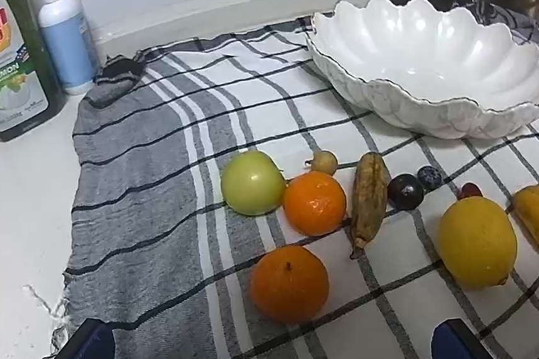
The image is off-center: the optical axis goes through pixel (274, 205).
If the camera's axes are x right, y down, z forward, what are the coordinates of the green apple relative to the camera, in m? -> (-0.015, -0.022, 0.271)
